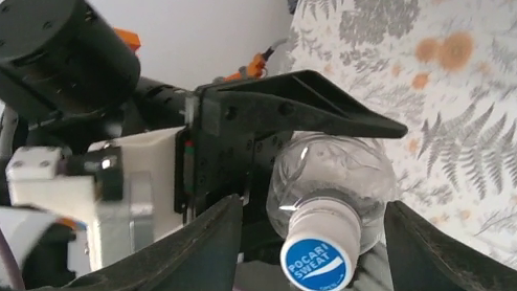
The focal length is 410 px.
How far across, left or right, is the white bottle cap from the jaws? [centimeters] 0.3 cm to the right.
